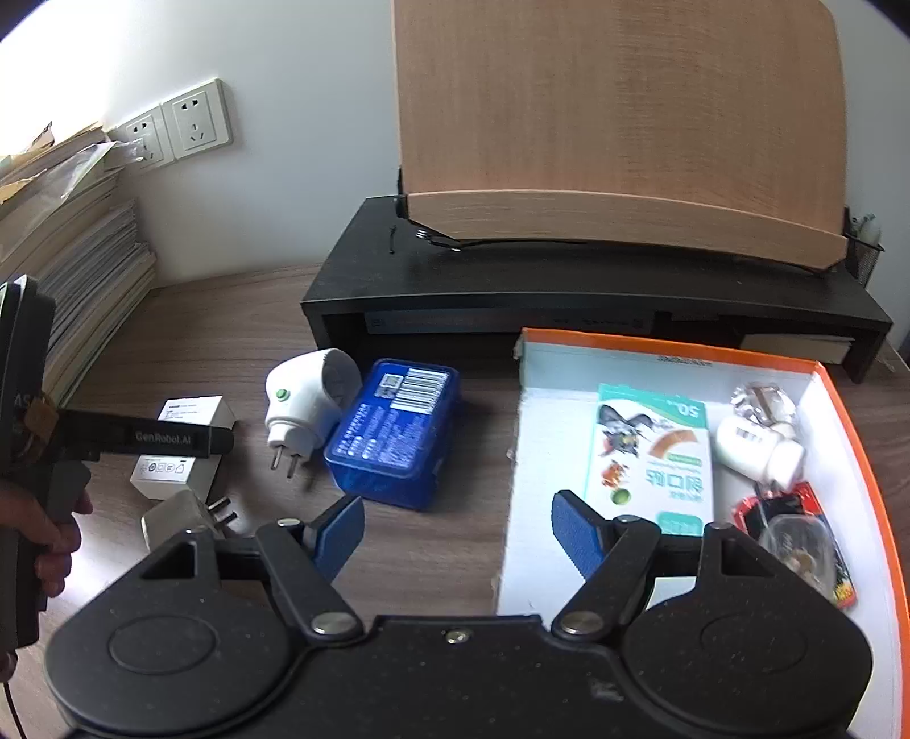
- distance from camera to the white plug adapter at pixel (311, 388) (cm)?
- around 24.5 centimetres
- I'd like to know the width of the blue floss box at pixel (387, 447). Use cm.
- around 6.3 centimetres
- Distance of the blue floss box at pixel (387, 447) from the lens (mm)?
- around 229 millimetres
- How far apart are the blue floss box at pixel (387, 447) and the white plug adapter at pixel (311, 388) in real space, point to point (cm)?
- around 6.1 centimetres
